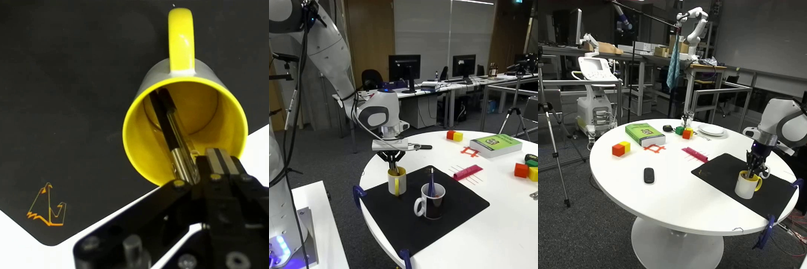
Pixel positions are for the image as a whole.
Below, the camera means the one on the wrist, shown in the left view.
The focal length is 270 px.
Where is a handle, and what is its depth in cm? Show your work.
Location: (181, 41)
Edge pixels: (168, 41), (193, 40)
Size in the image = √((193 − 168)² + (41 − 40)²) = 25 px
Real size ≈ 1.6 cm
Depth = focal length × real size ÷ size in the image = 270 × 1.6 ÷ 25 = 17.3 cm
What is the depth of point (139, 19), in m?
0.243
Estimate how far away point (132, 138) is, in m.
0.199
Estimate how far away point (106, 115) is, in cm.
28.3
